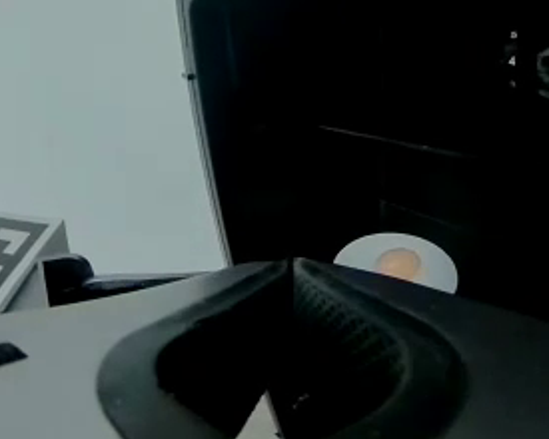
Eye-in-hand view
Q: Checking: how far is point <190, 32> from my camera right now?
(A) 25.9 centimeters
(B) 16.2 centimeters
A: A
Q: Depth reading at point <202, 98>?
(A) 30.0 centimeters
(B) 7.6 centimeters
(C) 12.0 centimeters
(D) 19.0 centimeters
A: A
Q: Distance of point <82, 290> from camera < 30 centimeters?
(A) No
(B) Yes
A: B
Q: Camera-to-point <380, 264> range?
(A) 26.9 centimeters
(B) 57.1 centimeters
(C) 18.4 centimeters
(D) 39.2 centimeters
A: D
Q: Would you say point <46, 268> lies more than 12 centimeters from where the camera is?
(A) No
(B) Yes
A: B
